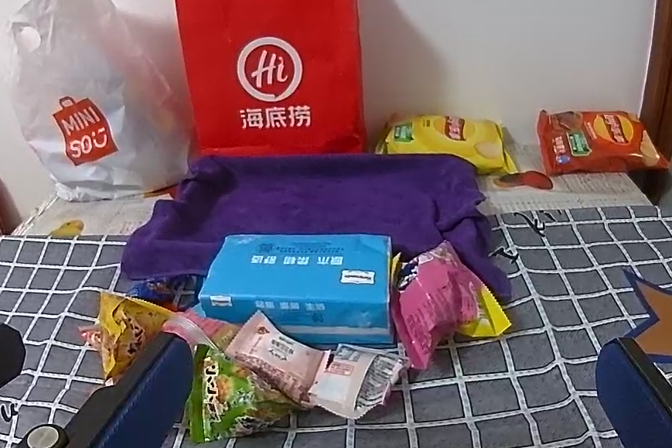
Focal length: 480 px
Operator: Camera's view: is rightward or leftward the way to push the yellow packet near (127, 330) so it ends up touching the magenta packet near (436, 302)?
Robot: rightward
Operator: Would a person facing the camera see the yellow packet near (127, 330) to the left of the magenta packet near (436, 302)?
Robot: no
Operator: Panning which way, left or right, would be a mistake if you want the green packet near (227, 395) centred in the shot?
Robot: right
